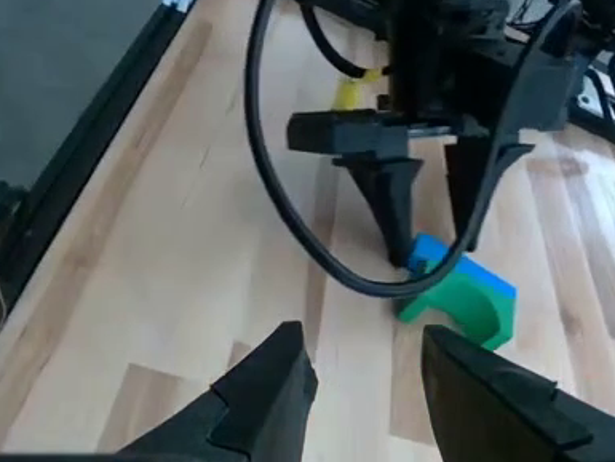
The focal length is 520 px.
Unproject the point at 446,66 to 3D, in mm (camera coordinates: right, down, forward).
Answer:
(77, -90, 287)

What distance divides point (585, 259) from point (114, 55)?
396 millimetres

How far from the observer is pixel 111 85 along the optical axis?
0.336m

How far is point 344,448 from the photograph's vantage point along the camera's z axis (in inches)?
9.45

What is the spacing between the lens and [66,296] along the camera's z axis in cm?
23.9

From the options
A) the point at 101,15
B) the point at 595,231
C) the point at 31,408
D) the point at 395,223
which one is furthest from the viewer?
the point at 595,231

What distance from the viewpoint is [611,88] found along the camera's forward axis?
1.938ft

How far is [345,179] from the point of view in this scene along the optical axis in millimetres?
365

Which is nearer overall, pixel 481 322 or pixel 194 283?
pixel 194 283

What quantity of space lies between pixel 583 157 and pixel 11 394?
0.538 meters

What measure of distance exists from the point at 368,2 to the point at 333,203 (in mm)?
264

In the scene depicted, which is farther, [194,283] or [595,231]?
[595,231]

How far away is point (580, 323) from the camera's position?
1.186 feet

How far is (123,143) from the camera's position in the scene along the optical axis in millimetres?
311

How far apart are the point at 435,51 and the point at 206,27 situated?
0.211 m

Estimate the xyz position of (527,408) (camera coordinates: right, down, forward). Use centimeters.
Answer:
(2.9, 2.4, 6.6)

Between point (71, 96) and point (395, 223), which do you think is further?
point (71, 96)

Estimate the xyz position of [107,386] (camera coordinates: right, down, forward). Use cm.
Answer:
(-8.5, 6.7, 22.0)

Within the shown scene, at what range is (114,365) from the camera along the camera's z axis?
22.7cm

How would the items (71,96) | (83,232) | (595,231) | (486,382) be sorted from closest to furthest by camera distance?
1. (486,382)
2. (83,232)
3. (71,96)
4. (595,231)

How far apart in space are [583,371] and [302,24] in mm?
368

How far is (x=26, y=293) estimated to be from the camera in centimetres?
23.3

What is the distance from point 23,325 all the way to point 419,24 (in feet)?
0.809
